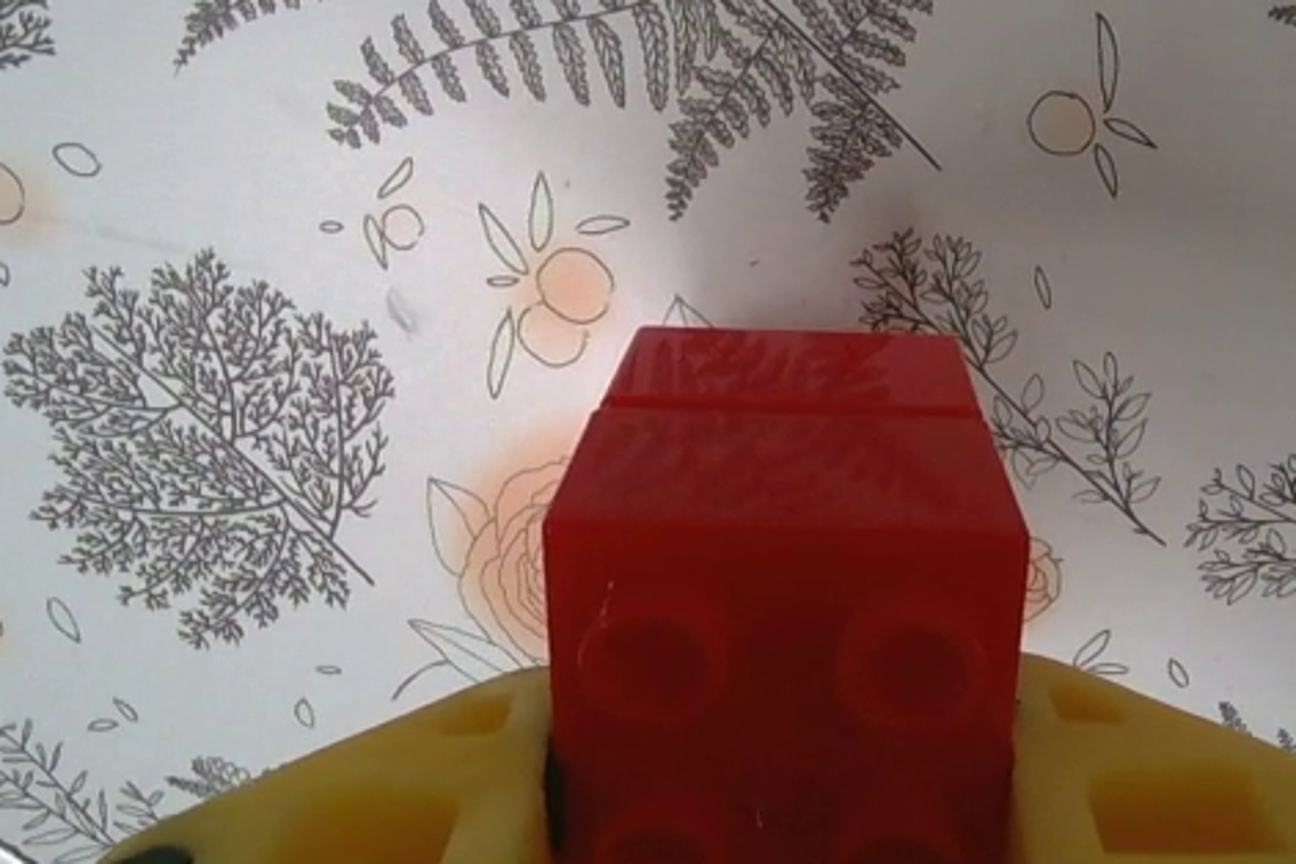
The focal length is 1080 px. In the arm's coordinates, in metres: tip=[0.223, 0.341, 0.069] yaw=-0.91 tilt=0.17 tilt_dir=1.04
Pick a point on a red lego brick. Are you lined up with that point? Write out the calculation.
Red lego brick: pixel (675, 364)
Where the gripper would land: (772, 716)
Error right in the image ≈ -0.010 m
Error up in the image ≈ 0.027 m
Image right, in the arm's axes = (cos(yaw), sin(yaw)) = (cos(-0.91), sin(-0.91)) = (0.614, -0.790)
Image up, in the arm's axes = (-sin(yaw), cos(yaw)) = (0.790, 0.614)
Move = error right × image right + error up × image up = -0.010 × (0.614, -0.790) + 0.027 × (0.790, 0.614) = (0.015, 0.024) m
New position = tip + move = (0.223, 0.341) + (0.015, 0.024) = (0.238, 0.365) m
Distance to move = √(0.015² + 0.024²) = 0.028 m
Lined up (within 0.02 m)? 0.028 ≥ 0.02, so no
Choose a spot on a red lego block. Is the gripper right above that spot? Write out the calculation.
Red lego block: pixel (791, 590)
Where the gripper would land: (772, 716)
Error right in the image ≈ 0.002 m
Error up in the image ≈ 0.020 m
Image right, in the arm's axes = (cos(yaw), sin(yaw)) = (cos(-0.91), sin(-0.91)) = (0.614, -0.790)
Image up, in the arm's axes = (-sin(yaw), cos(yaw)) = (0.790, 0.614)
Move = error right × image right + error up × image up = 0.002 × (0.614, -0.790) + 0.020 × (0.790, 0.614) = (0.017, 0.011) m
New position = tip + move = (0.223, 0.341) + (0.017, 0.011) = (0.240, 0.352) m
Distance to move = √(0.017² + 0.011²) = 0.02025 m
Lined up (within 0.02 m)? 0.02025 ≥ 0.02, so no
